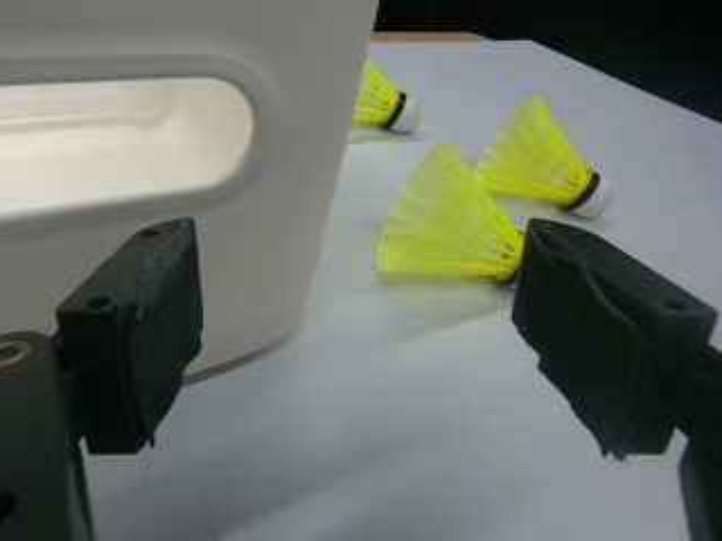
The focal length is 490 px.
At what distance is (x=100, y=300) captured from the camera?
0.230ft

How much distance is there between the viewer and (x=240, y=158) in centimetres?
11.5

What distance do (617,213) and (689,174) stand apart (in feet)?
0.434

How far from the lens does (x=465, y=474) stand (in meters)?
0.167

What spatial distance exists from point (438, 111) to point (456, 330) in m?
0.262

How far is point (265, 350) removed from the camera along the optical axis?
19.0cm

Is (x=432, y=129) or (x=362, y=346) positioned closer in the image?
(x=362, y=346)

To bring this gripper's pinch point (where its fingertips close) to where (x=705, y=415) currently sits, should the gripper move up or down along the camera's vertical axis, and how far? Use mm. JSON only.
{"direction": "down", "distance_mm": 25}

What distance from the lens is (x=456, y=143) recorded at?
377 millimetres

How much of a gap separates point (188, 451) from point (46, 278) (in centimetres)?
7.5

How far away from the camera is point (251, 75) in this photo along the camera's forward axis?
0.104m

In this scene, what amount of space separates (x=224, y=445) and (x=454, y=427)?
0.268 feet

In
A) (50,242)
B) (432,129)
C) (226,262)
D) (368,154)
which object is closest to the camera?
(50,242)

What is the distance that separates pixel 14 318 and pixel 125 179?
0.522 ft

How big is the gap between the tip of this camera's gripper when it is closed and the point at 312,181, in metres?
0.040

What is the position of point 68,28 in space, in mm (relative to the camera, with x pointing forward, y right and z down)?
(80, -50, -42)

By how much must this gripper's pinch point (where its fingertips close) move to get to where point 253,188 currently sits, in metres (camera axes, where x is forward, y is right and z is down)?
(0.018, -0.025, -0.017)

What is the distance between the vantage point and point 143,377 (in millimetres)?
73

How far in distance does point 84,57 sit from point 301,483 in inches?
5.10

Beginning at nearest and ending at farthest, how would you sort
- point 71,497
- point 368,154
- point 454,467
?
point 71,497 < point 454,467 < point 368,154

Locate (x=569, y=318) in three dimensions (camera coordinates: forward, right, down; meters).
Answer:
(0.088, 0.036, 0.008)

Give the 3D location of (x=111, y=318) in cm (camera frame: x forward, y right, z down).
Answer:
(6.7, -3.5, 0.7)

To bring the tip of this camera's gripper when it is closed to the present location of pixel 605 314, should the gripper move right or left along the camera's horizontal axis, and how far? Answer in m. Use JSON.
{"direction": "right", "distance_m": 0.042}

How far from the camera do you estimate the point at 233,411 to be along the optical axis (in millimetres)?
167

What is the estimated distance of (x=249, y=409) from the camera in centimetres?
16.9

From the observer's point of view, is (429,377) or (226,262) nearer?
(226,262)
